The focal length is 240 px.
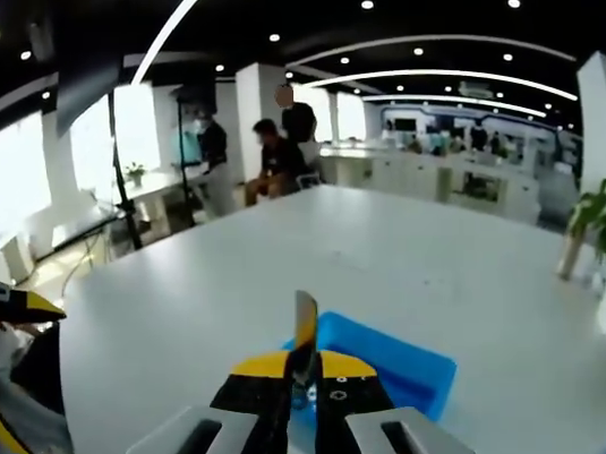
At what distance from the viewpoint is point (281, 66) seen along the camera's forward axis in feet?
11.000

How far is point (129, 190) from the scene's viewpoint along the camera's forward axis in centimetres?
200.3

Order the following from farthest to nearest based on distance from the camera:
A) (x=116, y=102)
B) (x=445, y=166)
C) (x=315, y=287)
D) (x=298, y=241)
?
(x=116, y=102)
(x=445, y=166)
(x=298, y=241)
(x=315, y=287)

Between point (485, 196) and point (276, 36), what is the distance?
4163 mm

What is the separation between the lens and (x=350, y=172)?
3387 mm

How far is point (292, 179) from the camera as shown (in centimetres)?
224.2

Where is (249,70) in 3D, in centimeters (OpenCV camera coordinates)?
(-86.0, -253.5, 321.7)

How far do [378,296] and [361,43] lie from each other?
12.530ft

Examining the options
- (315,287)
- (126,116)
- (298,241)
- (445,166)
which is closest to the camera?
(315,287)

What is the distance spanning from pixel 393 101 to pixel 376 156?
11.614 ft

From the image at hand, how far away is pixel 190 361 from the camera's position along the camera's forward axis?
0.844 ft

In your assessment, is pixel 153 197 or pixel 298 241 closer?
pixel 298 241

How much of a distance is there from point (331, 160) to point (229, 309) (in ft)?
10.365

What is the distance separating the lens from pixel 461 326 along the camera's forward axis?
27.7 centimetres

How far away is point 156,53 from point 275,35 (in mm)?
1703

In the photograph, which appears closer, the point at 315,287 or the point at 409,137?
the point at 315,287

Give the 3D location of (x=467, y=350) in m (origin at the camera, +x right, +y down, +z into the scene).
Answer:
(0.221, 0.165, 0.235)

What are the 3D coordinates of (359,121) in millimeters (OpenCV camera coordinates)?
(1375, -2571, 5333)

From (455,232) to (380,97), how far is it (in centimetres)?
555.4

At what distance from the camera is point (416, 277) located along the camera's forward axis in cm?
41.0

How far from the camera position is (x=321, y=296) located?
38.8 cm

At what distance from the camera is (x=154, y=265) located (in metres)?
0.506
